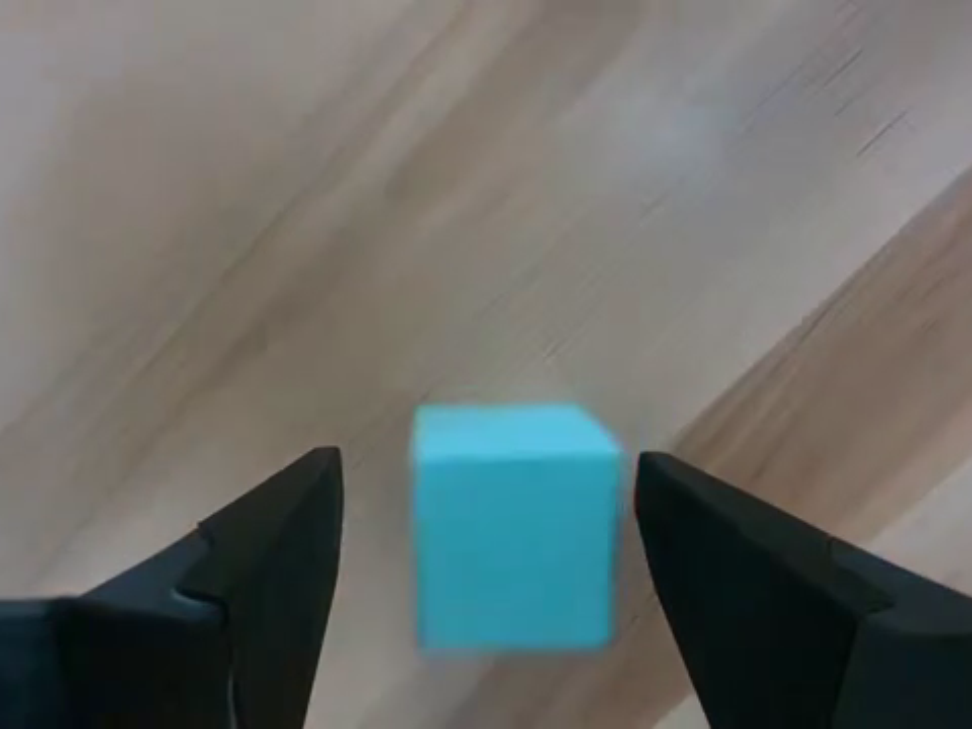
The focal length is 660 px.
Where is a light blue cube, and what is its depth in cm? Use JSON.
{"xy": [519, 521], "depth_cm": 9.1}
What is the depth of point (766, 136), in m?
0.109
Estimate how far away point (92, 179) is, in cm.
10.7
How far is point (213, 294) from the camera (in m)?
0.111
